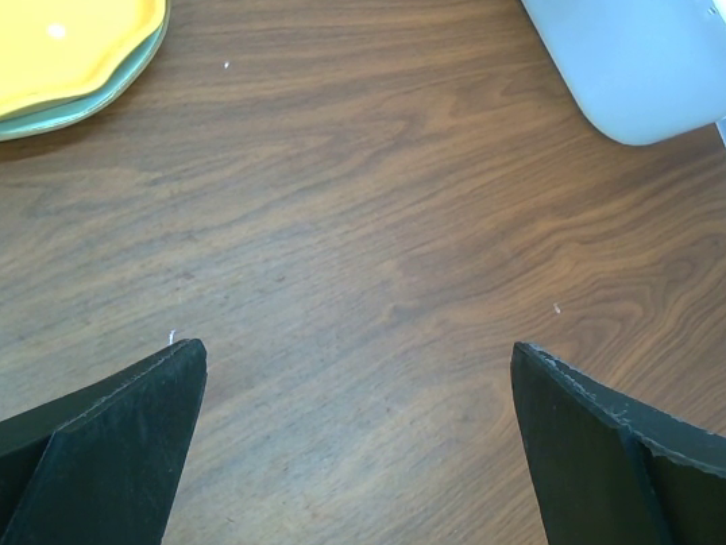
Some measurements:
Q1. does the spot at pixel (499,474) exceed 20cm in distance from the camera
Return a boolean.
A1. True

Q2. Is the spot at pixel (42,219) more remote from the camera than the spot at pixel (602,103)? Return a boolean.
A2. False

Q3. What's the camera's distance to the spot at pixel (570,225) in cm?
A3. 40.3cm

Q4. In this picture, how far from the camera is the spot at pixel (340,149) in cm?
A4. 34.1cm

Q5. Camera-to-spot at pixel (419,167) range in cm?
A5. 36.0cm

